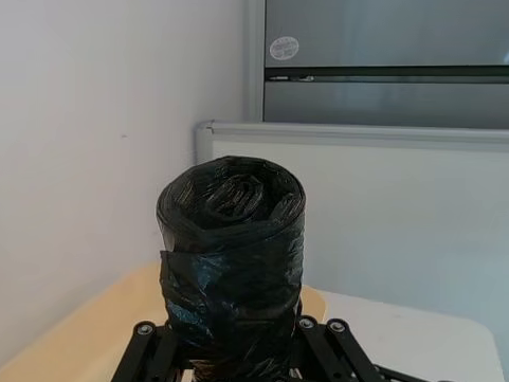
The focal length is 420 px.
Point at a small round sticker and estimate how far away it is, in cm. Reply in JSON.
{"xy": [285, 49], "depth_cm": 104.0}
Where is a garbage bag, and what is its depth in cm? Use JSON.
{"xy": [230, 195], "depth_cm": 14.3}
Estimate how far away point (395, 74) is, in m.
0.99
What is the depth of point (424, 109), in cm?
100.3
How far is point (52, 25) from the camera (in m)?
0.40
